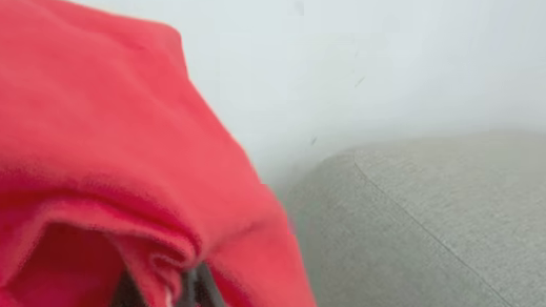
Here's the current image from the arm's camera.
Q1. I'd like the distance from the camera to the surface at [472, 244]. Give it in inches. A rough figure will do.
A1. 20

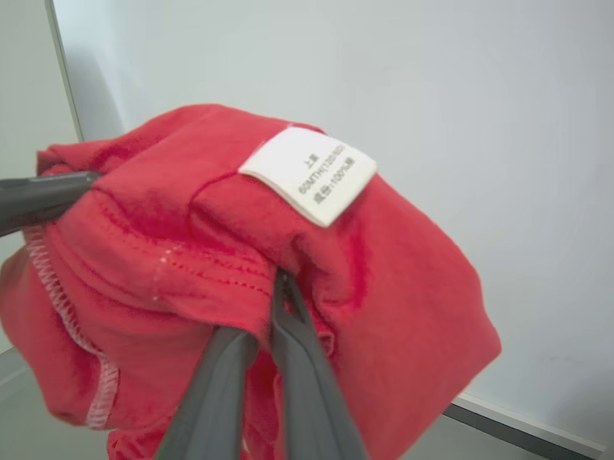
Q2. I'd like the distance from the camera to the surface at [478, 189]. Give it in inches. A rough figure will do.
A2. 19

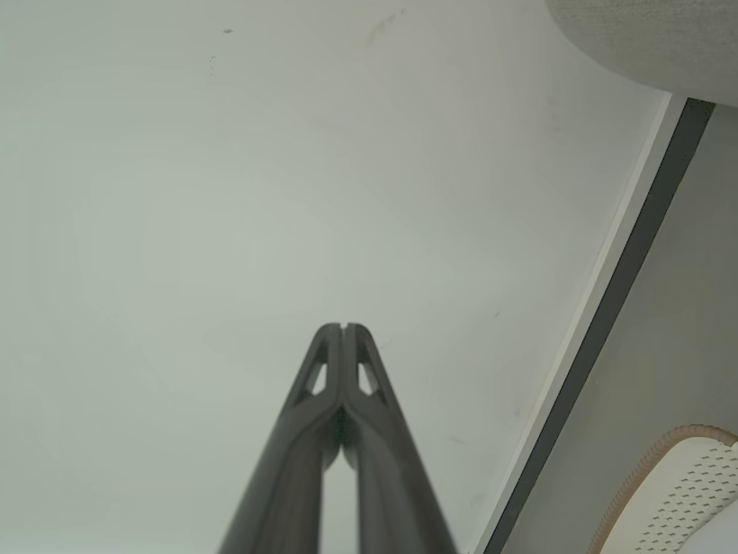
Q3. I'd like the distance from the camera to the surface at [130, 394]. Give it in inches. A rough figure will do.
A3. 27

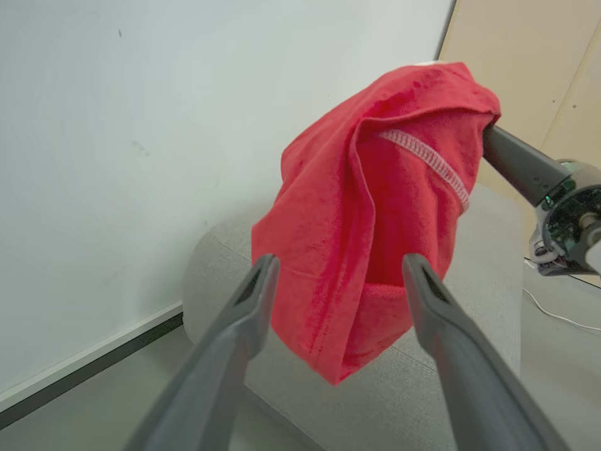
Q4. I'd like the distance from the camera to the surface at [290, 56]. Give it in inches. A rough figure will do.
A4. 28

